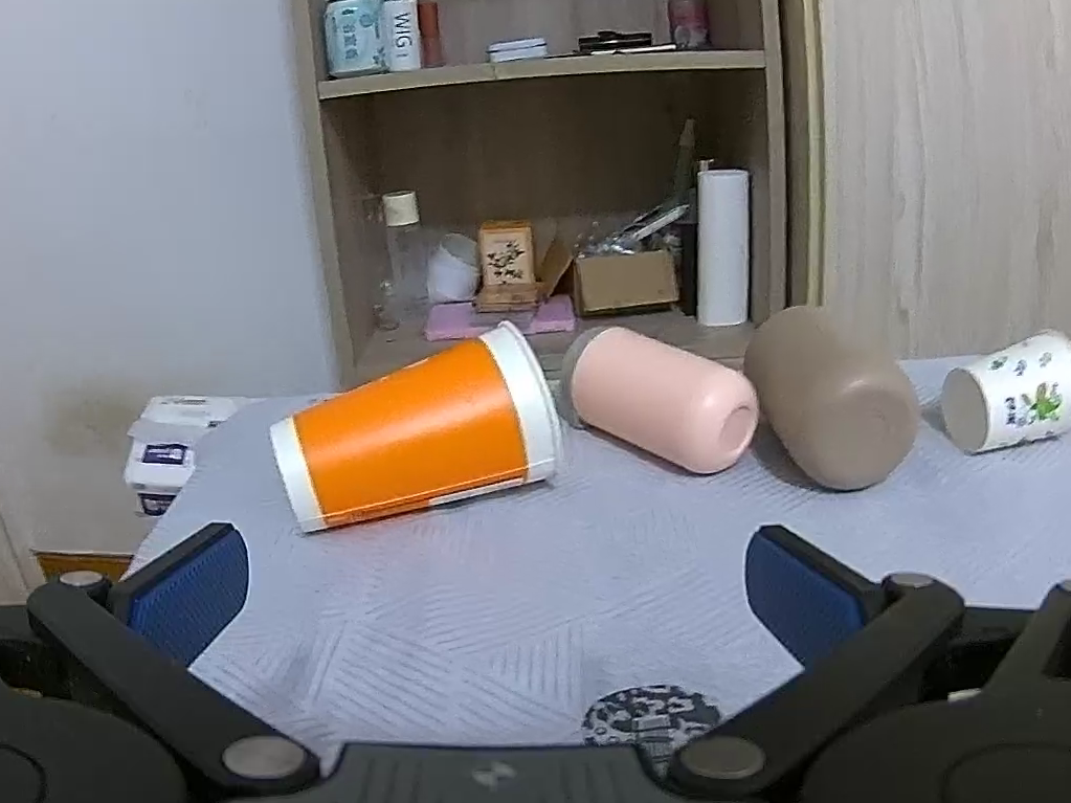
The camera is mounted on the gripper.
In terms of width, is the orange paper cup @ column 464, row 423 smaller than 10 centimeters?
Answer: Yes
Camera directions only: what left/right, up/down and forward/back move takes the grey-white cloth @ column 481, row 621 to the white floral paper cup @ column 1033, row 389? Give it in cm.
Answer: 32.7 centimeters right; 9.4 centimeters up; 5.6 centimeters forward
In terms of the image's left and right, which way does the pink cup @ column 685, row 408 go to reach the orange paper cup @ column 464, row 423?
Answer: Left
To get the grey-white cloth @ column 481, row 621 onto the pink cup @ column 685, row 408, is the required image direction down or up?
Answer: Up
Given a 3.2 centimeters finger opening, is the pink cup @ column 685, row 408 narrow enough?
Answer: No
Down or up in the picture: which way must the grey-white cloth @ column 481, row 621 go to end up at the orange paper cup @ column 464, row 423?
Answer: Up
